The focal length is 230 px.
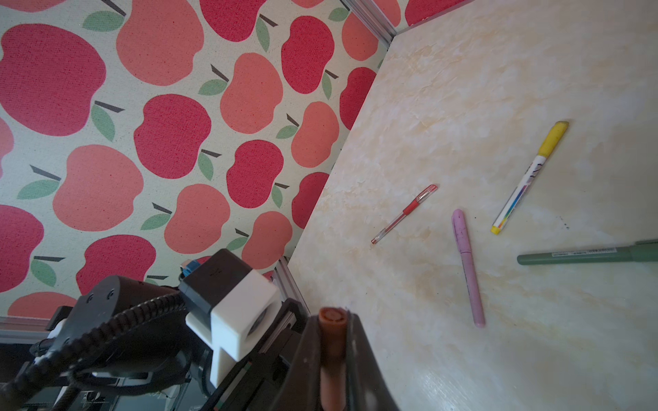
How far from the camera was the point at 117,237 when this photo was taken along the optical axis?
0.54 m

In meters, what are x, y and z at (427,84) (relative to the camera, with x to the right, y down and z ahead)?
(0.199, -0.218, 0.484)

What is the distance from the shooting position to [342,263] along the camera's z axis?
49.9cm

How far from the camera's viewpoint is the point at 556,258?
0.760 feet

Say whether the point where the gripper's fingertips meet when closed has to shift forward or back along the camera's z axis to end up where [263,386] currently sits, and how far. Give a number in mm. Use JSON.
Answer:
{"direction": "forward", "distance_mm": 59}

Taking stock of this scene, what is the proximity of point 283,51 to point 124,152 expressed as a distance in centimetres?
43.4

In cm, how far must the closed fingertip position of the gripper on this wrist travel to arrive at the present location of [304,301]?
51.3

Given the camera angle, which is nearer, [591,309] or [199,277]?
[199,277]

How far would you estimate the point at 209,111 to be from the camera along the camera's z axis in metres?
0.56

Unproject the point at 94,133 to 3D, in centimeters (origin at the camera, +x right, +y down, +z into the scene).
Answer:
(-49.6, -12.0, 48.0)

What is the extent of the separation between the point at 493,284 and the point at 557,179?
0.433 feet

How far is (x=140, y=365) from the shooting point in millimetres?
165

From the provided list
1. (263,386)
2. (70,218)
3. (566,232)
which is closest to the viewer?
(263,386)

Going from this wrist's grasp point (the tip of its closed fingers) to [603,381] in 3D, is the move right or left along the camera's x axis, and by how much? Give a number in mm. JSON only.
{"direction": "right", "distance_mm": 225}

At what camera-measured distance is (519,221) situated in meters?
0.27

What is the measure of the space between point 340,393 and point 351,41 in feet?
2.54

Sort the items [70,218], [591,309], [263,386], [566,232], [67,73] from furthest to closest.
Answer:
[70,218] → [67,73] → [566,232] → [591,309] → [263,386]

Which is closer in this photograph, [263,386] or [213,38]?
[263,386]

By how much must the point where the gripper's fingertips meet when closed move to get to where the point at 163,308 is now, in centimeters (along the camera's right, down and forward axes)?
(-9.7, 1.1, 3.9)

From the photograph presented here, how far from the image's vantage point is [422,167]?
0.42 meters

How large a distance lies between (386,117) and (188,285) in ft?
1.74

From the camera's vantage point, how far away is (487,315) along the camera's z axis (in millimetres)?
267

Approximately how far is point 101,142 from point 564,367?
2.607 ft

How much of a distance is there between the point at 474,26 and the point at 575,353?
1.611 ft

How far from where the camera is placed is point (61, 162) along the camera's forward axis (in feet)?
1.54

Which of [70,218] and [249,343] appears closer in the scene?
[249,343]

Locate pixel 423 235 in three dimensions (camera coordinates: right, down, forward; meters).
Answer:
(0.146, 0.061, 0.369)
